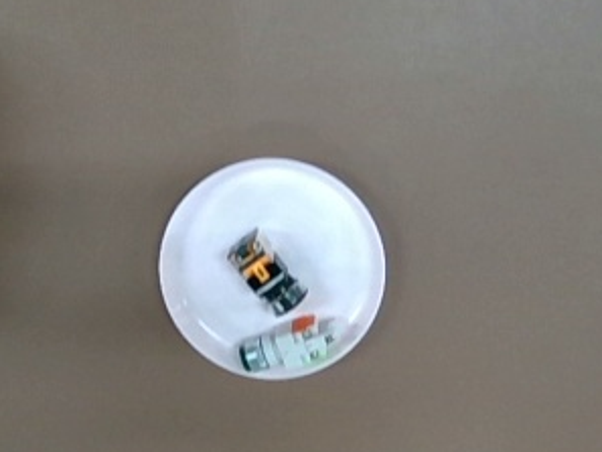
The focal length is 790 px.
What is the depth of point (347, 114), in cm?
62.8
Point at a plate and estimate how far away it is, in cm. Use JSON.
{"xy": [319, 228], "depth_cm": 64.1}
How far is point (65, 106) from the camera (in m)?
0.64
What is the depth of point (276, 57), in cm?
62.0
